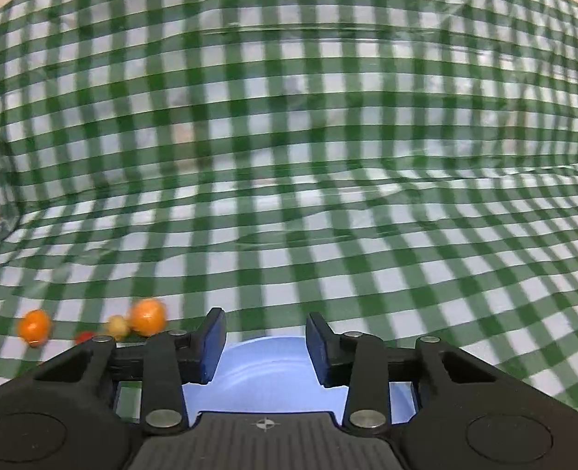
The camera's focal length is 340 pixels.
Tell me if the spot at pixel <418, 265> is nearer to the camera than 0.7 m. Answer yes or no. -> Yes
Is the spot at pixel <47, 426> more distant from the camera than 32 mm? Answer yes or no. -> Yes
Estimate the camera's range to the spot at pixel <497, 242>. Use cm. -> Approximately 42.3 cm
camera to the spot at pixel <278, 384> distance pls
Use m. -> Approximately 0.274 m
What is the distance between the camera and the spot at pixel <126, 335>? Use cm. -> Approximately 32.1 cm
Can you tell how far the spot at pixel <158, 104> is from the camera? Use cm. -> Approximately 49.0 cm
